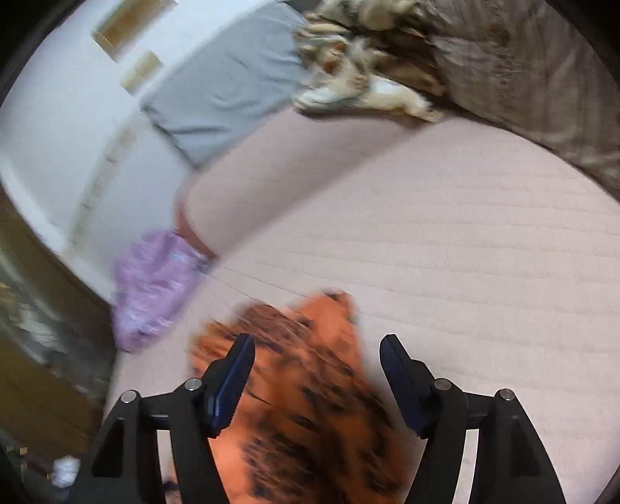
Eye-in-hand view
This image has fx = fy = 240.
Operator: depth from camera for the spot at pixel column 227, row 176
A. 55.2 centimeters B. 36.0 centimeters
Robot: A
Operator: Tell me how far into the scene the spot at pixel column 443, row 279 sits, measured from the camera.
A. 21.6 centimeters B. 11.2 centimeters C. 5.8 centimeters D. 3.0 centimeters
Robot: A
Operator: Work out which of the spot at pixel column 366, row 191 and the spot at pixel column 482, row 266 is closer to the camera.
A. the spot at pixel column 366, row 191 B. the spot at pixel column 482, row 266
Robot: B
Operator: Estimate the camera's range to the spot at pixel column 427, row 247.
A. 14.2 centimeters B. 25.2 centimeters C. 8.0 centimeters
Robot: B
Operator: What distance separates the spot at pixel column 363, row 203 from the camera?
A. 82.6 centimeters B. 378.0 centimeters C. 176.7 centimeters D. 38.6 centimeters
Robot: D
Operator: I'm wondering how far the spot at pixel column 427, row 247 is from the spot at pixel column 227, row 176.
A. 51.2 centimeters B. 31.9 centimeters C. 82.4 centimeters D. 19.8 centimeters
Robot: A
